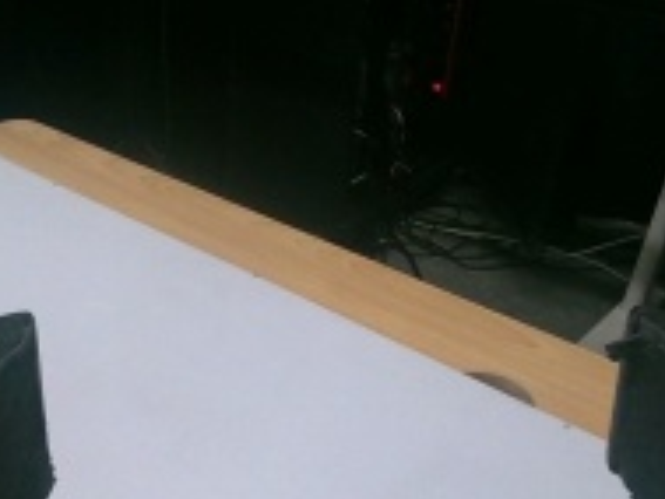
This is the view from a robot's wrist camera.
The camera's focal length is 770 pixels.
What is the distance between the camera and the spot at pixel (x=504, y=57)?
2.02 m
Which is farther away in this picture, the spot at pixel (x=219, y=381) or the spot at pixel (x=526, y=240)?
the spot at pixel (x=526, y=240)
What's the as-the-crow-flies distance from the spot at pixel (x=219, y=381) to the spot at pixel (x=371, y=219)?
1.65 m
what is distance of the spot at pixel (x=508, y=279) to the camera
1.95 m
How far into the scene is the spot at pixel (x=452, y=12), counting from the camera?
2.08 m
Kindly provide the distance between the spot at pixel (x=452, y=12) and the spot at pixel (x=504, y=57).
0.19 m
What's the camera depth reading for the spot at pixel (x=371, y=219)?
2.02 m
